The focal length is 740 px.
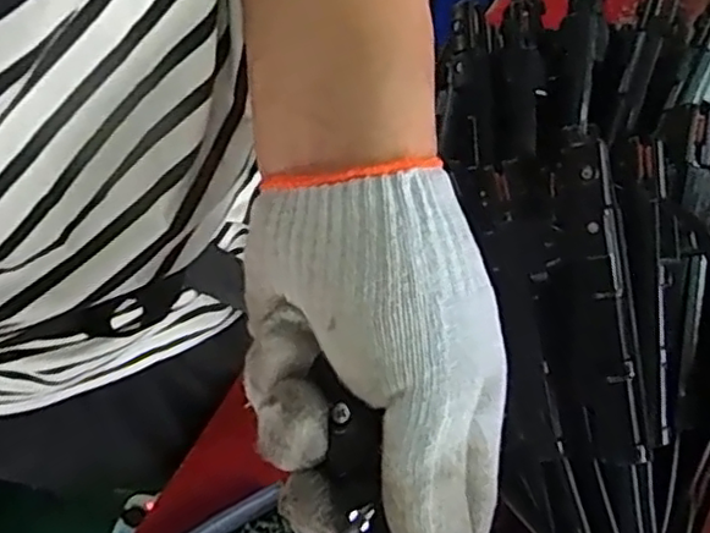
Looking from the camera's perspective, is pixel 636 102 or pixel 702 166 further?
pixel 636 102

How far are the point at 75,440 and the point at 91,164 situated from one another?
0.262 m

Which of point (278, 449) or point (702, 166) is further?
point (702, 166)

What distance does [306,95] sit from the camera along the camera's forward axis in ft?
0.811

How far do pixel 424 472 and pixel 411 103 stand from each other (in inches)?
4.70

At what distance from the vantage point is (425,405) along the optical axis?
0.223m

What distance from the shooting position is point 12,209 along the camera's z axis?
0.258 metres

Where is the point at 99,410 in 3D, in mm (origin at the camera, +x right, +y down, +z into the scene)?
(-151, 86, 465)

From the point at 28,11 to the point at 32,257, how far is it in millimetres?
91

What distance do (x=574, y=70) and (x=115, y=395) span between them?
1.340 feet

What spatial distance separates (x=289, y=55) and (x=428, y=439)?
0.135 metres

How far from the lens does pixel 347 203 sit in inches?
9.14

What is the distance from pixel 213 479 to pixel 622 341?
0.319 metres

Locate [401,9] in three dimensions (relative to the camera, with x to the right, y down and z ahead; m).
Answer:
(0.017, -0.089, 0.254)

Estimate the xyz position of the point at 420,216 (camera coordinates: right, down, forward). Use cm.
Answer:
(2.1, -1.6, 23.0)

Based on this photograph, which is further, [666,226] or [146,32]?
[666,226]

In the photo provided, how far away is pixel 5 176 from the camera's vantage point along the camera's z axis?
0.253 metres

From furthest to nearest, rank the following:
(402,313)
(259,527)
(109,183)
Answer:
(259,527), (109,183), (402,313)

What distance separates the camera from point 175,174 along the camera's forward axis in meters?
0.292

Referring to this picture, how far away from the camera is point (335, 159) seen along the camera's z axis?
241mm

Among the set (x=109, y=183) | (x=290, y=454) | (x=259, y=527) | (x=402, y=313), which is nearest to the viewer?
(x=402, y=313)

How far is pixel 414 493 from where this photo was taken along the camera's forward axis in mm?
232

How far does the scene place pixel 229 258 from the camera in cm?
38.7
